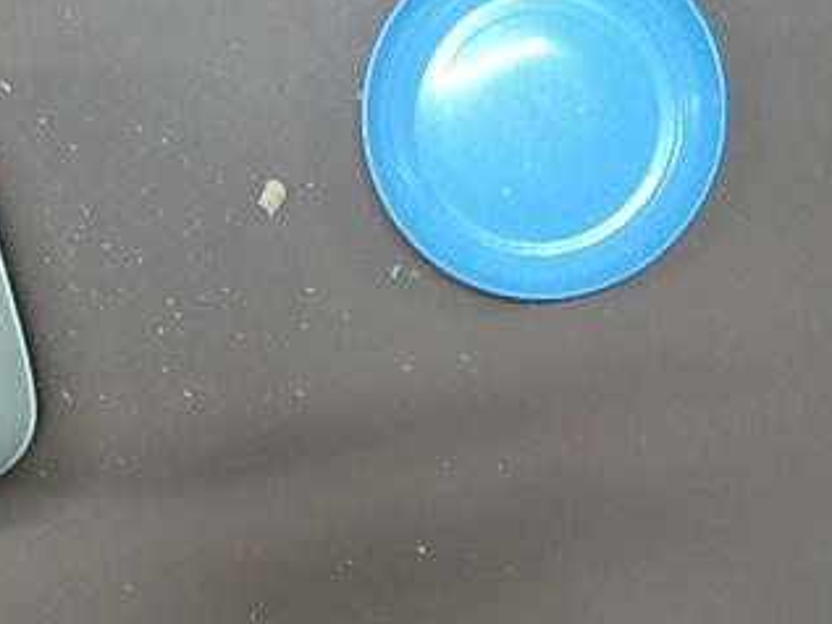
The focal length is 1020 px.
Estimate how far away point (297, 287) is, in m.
0.582
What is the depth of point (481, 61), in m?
0.557
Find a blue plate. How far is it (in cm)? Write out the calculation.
Location: (541, 82)
Endpoints: (363, 112), (725, 112)
Span in the image = 725 - 363 = 362 px
Actual span ~ 19.9 cm
Distance from the camera = focal length * actual span / span in the image = 1020 * 19.9 / 362 = 56.1 cm
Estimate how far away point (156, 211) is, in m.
0.572
